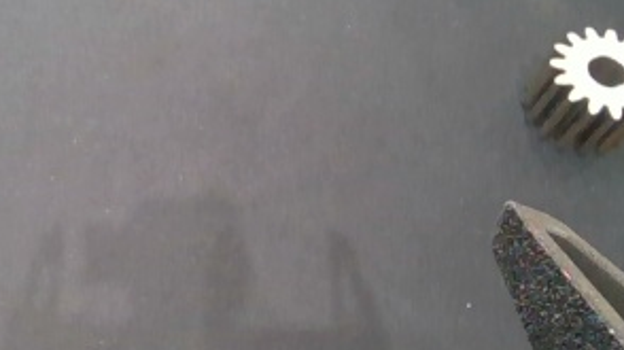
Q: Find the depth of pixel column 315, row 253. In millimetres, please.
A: About 261 millimetres from the camera.
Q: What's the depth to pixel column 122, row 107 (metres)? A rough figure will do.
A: It's roughly 0.28 metres from the lens.
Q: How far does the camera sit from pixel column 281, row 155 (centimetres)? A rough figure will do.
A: Somewhere near 28 centimetres.
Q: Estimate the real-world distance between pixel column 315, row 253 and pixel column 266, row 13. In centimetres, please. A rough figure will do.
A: Roughly 12 centimetres in a straight line.
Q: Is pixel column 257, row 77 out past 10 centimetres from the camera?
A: yes
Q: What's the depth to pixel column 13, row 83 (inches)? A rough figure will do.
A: Close to 11 inches.
